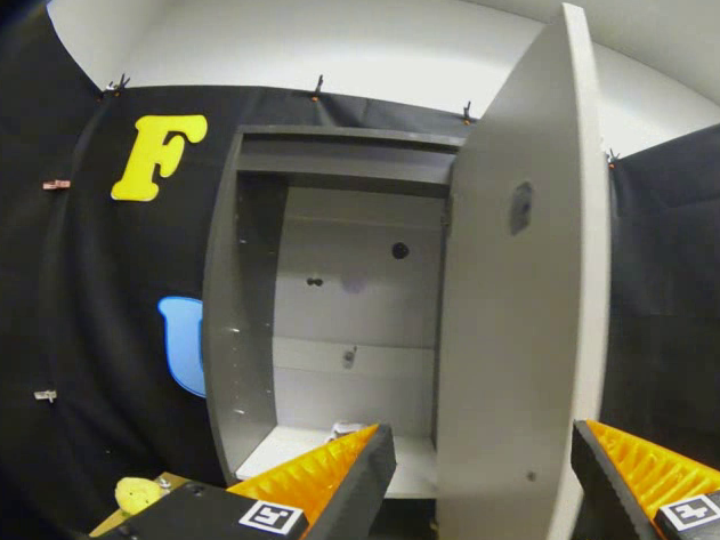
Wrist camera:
Q1. Tell me the distance from the viewpoint to pixel (308, 335).
A1. 77.9 cm.

Q2. Estimate how far pixel (716, 296) lies from pixel (325, 484) in the physical scene.
A2. 94.3 cm.

Q3. Estimate the distance that separates pixel (629, 368) and pixel (308, 335).
A3. 87.8 cm.

